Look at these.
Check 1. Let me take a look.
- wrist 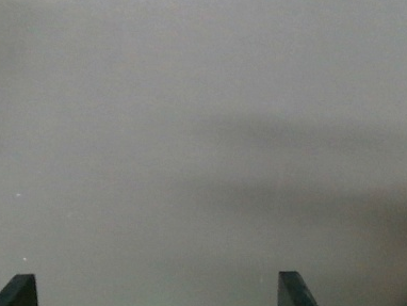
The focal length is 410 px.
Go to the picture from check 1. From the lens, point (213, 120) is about 0.560 metres away.
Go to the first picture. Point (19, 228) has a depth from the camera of 0.631 metres.
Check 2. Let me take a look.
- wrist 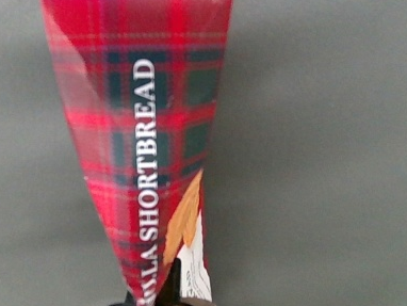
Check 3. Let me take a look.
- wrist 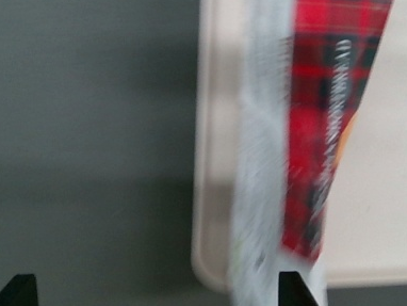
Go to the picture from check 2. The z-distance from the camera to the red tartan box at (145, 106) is 0.092 metres.
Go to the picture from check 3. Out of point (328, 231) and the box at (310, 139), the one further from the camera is point (328, 231).
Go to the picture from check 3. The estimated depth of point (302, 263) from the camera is 0.188 metres.
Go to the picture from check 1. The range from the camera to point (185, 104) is 0.554 metres.
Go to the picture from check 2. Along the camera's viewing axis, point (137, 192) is 0.099 metres out.
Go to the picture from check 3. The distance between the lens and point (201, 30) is 0.253 metres.
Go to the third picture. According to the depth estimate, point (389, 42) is 0.272 metres from the camera.
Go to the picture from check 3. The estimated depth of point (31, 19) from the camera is 0.238 metres.
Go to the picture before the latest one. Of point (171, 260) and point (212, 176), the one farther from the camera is point (212, 176).
